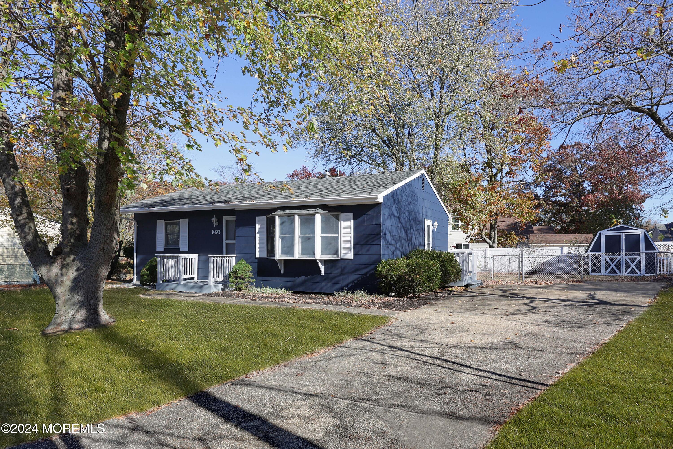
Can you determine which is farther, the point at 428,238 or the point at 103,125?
the point at 428,238

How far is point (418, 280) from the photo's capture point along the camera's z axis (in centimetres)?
1235

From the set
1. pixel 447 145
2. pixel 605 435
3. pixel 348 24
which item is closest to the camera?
pixel 605 435

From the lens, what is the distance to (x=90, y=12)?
7.26 metres

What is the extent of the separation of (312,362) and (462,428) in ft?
8.43

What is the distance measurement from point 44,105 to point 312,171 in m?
27.8

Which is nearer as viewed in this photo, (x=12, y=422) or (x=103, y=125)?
(x=12, y=422)

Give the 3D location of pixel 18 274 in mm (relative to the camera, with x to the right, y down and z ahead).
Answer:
(-15918, 2495, 22094)

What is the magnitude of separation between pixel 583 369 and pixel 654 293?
32.9ft

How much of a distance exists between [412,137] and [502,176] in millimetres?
8386

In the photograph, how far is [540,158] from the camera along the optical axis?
2633cm

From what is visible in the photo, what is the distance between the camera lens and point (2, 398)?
4.46 meters

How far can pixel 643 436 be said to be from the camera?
139 inches

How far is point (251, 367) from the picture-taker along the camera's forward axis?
5.63 metres

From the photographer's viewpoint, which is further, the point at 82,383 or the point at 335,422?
the point at 82,383

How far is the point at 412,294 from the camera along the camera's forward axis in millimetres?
12727

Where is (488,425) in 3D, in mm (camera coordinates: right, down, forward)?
(1331, 1766, 3881)

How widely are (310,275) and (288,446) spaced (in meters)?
10.1

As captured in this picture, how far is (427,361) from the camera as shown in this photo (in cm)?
600

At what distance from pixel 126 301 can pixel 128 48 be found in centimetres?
728

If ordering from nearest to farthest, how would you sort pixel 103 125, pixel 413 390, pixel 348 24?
pixel 413 390 < pixel 103 125 < pixel 348 24

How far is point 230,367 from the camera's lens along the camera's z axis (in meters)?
5.60

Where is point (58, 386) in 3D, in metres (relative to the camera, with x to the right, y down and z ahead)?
(-3.04, 1.77, 4.84)
